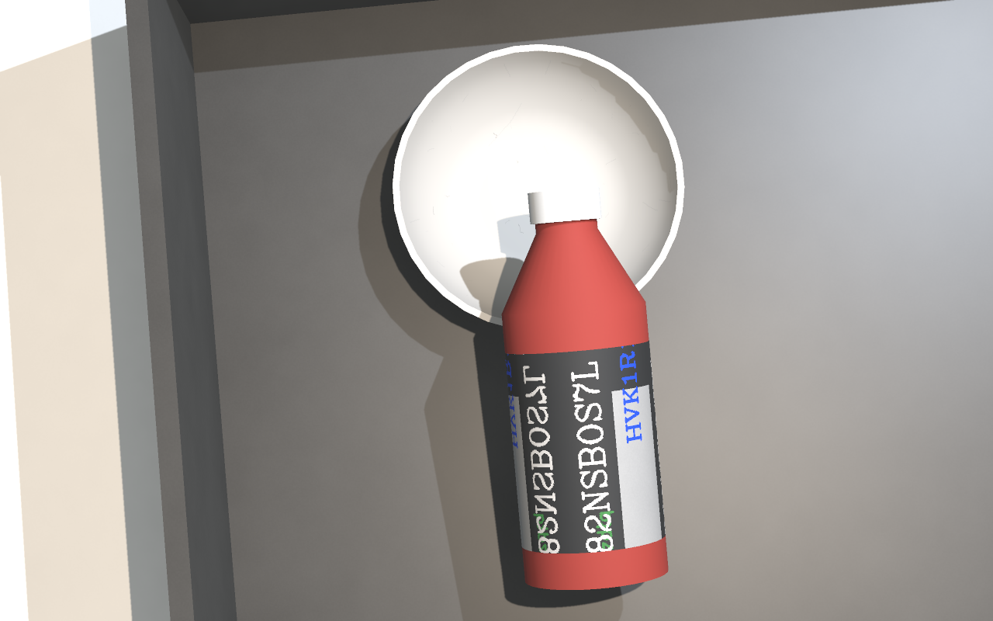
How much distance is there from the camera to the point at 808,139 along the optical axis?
862 millimetres

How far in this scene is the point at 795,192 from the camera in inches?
33.80

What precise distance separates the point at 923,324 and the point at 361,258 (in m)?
0.257

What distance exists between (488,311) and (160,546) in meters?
0.182

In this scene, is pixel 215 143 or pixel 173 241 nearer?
pixel 173 241

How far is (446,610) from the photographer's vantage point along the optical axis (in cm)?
83.2

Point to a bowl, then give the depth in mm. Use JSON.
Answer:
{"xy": [522, 148], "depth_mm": 857}

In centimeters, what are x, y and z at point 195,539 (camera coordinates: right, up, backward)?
(-11.9, -9.0, -74.0)

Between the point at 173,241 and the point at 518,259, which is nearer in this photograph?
the point at 173,241

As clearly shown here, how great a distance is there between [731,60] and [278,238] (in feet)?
0.736

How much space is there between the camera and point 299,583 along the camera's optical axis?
0.834 meters

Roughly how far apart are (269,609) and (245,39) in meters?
0.262

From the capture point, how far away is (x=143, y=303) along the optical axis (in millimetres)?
855

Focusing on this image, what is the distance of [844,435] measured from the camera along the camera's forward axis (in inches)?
33.19

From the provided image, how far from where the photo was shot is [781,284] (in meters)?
0.853

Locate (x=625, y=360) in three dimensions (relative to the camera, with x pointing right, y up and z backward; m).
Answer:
(0.053, -0.020, -0.761)

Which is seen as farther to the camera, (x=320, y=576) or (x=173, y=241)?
(x=320, y=576)

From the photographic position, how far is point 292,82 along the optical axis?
866mm
